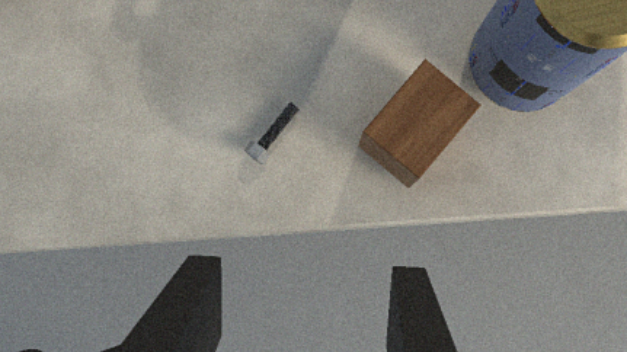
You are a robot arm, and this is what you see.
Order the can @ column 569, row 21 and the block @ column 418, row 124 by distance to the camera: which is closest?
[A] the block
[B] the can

B

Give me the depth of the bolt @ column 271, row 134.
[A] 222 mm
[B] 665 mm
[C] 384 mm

C

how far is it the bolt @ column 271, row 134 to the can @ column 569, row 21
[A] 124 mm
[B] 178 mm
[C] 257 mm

B

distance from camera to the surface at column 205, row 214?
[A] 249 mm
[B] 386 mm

B

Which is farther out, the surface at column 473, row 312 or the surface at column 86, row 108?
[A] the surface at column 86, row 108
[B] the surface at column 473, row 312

B

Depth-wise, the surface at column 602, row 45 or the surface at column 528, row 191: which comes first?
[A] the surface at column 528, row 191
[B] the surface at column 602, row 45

B

